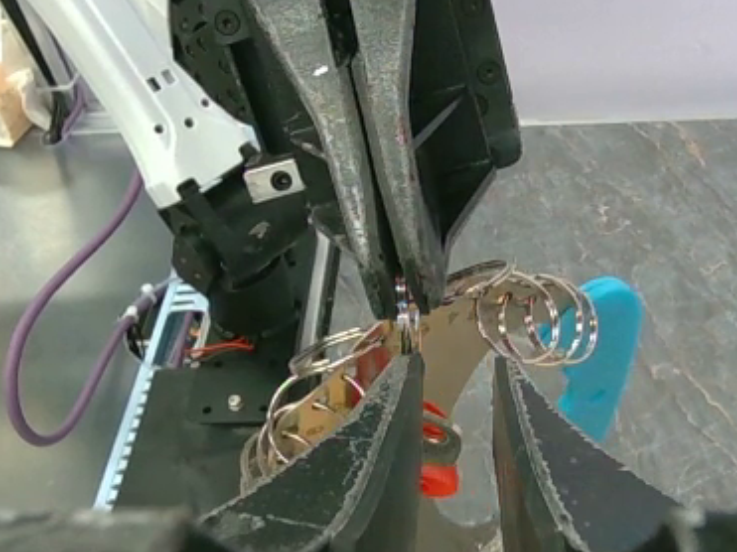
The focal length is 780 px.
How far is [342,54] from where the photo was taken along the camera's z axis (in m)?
0.171

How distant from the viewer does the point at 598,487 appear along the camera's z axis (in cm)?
8.4

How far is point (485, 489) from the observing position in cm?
49.6

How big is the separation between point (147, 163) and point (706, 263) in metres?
0.424

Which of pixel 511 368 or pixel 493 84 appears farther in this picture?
pixel 493 84

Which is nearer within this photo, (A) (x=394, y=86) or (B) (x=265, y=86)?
(A) (x=394, y=86)

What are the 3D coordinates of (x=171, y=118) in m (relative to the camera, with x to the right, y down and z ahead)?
(-0.117, -0.095, 0.484)

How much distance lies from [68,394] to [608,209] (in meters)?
0.455

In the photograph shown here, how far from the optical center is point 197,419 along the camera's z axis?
0.556m

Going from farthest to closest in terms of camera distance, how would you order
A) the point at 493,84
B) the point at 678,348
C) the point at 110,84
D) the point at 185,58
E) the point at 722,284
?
the point at 722,284 → the point at 678,348 → the point at 110,84 → the point at 185,58 → the point at 493,84

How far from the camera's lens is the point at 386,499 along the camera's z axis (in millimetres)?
84

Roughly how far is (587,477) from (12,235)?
0.731 metres

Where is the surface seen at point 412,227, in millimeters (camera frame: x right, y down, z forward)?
(9, -9, 148)

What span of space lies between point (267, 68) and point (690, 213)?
1.743 feet

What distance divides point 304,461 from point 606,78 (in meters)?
0.777

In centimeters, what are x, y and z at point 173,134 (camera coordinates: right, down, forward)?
(-11.5, -8.6, 48.5)

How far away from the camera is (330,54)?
0.168m

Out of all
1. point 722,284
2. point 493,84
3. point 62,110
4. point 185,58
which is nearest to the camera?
point 493,84

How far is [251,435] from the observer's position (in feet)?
1.784

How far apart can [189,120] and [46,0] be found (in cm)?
10.0

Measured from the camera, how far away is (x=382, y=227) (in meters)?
0.148

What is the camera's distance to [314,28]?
0.170 metres

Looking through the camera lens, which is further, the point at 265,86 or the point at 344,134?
the point at 265,86
